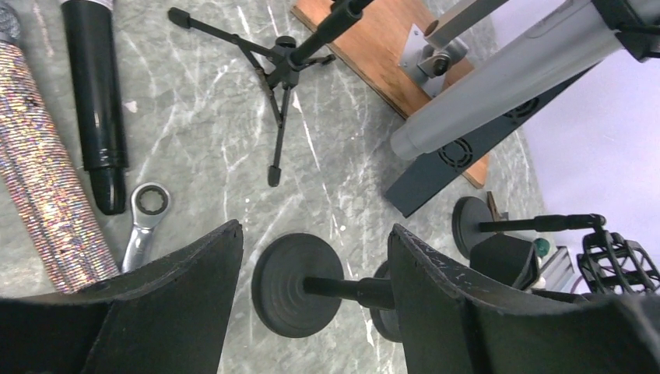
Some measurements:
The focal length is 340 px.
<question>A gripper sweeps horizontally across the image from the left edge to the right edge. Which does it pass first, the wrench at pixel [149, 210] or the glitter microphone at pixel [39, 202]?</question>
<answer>the glitter microphone</answer>
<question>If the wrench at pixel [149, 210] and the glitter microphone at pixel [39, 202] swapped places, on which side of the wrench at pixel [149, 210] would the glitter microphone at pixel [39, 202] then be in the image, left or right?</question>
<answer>right</answer>
